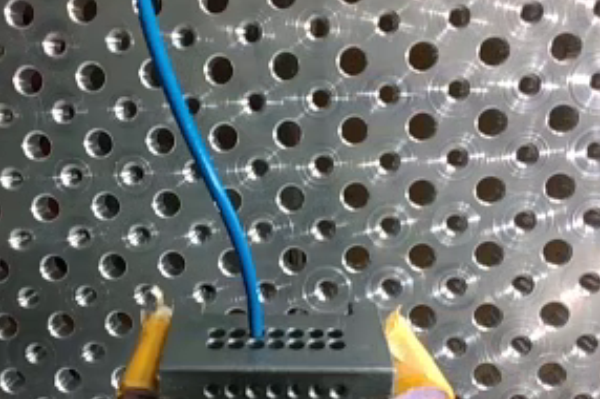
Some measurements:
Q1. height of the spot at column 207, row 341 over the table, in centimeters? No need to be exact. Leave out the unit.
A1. 9

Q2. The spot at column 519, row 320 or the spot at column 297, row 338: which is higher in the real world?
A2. spot at column 297, row 338

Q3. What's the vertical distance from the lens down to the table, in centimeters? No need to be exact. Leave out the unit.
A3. 20

